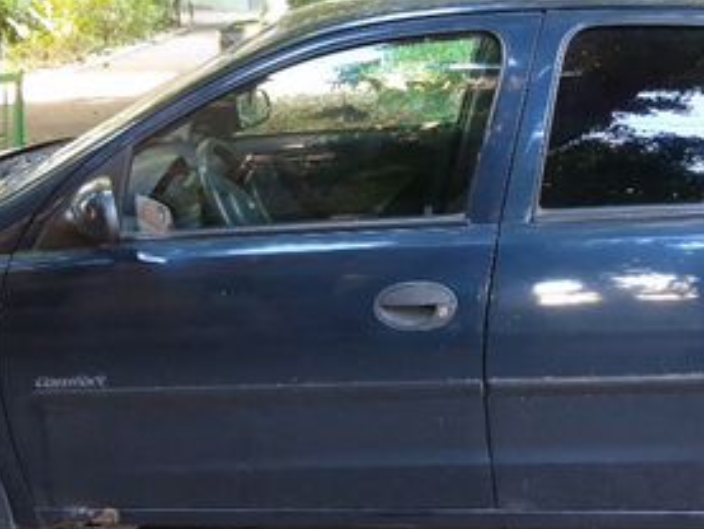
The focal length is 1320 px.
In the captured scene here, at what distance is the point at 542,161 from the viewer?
337 cm

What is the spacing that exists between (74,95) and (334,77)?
1142 cm

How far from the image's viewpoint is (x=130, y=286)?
134 inches

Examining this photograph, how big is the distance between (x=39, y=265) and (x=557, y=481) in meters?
1.46

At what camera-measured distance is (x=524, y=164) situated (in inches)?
132

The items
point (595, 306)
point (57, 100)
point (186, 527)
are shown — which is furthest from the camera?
point (57, 100)

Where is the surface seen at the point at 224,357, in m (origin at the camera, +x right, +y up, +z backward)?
(-0.33, -0.24, -3.42)

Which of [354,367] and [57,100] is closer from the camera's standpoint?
[354,367]

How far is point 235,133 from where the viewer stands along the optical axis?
145 inches

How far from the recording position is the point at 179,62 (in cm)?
1810

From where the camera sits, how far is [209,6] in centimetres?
2715

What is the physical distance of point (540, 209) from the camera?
3.35 meters

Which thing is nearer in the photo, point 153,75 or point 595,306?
point 595,306

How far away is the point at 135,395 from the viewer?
3.47 m

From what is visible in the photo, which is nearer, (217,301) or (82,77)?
(217,301)

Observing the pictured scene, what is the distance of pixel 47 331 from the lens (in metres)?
3.46

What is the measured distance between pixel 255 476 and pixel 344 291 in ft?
1.91

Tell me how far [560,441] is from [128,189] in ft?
4.27

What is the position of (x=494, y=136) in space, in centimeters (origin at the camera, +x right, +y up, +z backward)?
(37, 33, -338)

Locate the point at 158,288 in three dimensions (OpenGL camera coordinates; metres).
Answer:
(-0.49, -0.06, -3.39)

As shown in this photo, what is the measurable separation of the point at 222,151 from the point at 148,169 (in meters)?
0.23

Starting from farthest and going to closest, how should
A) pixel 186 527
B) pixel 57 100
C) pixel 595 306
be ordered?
1. pixel 57 100
2. pixel 186 527
3. pixel 595 306

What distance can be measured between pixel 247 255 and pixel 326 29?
25.9 inches
